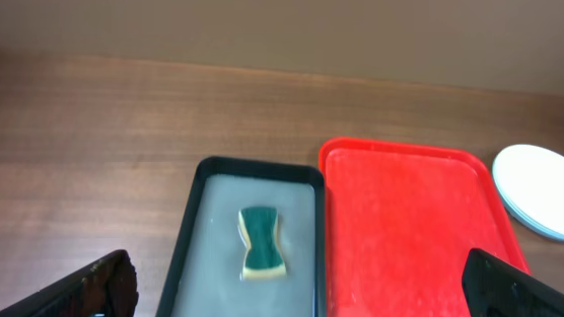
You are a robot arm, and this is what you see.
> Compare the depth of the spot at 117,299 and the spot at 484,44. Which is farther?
The spot at 484,44
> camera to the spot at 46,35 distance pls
650 mm
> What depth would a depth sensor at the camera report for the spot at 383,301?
420 mm
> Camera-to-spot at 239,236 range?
460 mm
